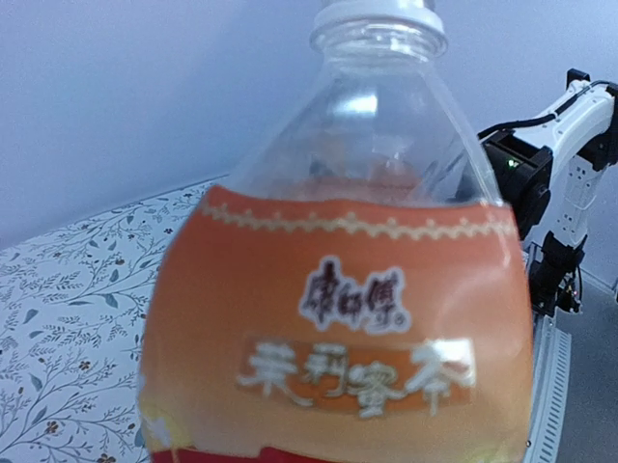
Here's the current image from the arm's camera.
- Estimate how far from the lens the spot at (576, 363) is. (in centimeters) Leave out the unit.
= 39.6
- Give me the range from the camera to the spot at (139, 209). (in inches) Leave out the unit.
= 24.1
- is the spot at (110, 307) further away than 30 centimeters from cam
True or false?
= True
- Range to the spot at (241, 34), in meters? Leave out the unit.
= 0.671
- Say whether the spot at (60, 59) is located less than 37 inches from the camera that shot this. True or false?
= True
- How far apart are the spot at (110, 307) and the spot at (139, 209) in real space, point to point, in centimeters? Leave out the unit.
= 27.2
